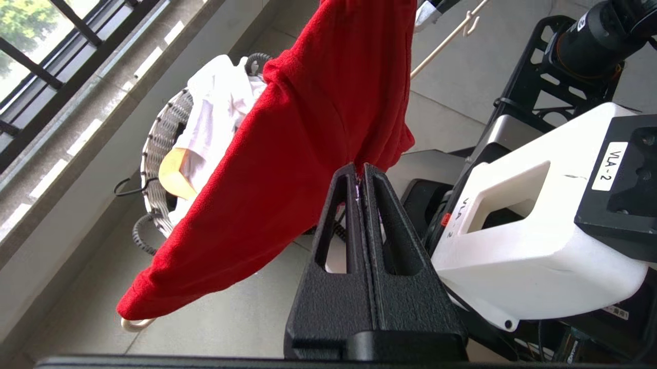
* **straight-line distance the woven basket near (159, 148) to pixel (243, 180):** 63.1 cm
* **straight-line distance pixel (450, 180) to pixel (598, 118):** 47.3 cm
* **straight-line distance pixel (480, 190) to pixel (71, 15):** 83.3 cm
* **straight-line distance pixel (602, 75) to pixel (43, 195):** 106.4 cm
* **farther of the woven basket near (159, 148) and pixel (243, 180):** the woven basket near (159, 148)
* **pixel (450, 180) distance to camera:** 72.6 cm
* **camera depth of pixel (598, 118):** 25.8 cm
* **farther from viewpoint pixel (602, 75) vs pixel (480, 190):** pixel (602, 75)
